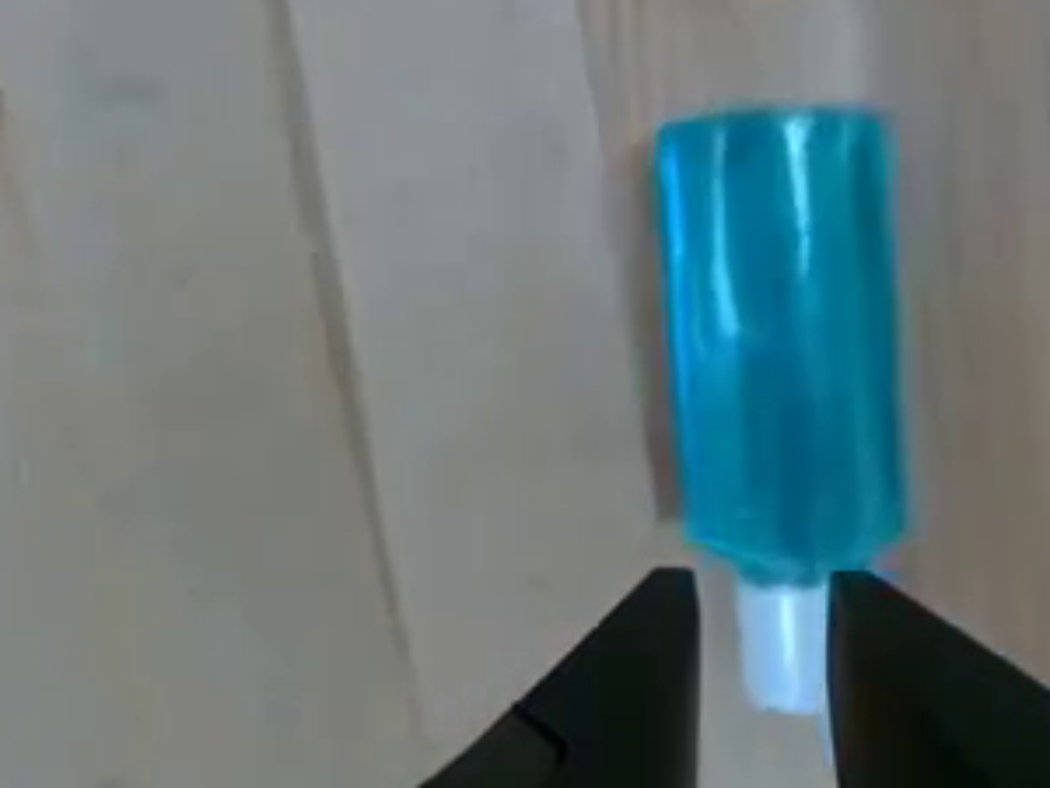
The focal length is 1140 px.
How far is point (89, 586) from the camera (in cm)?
17.4
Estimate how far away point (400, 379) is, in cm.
17.8
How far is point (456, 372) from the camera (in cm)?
18.0
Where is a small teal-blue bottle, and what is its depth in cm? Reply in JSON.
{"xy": [775, 176], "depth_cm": 16.5}
